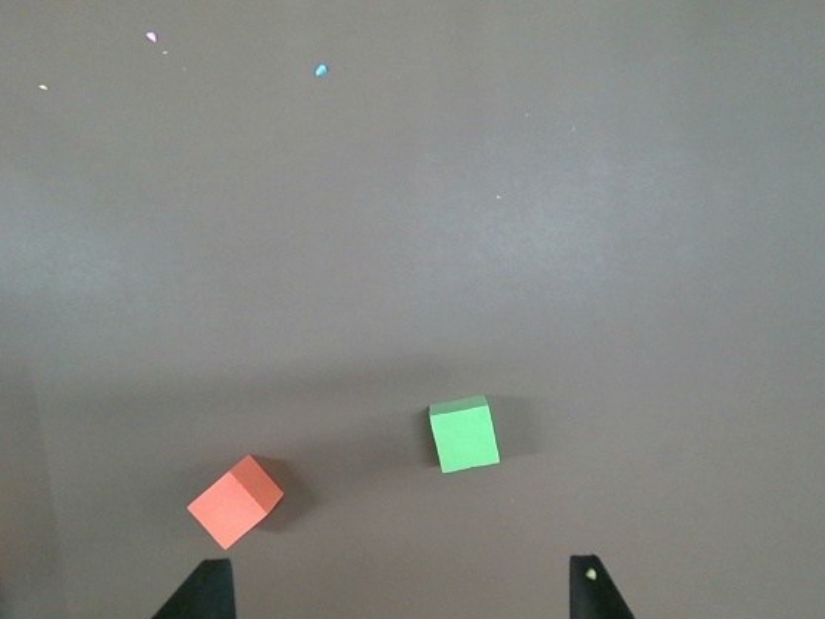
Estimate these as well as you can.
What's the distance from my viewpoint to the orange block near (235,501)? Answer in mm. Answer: 577mm
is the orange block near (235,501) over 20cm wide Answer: Nope
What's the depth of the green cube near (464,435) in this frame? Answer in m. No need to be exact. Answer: 0.56m
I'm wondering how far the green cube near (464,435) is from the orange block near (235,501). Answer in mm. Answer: 242mm
